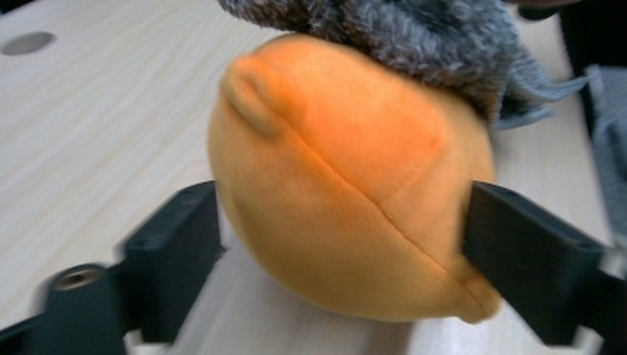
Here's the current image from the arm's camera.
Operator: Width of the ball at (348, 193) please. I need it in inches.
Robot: Roughly 3.5 inches
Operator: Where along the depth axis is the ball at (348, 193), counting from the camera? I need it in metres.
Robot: Roughly 0.092 metres
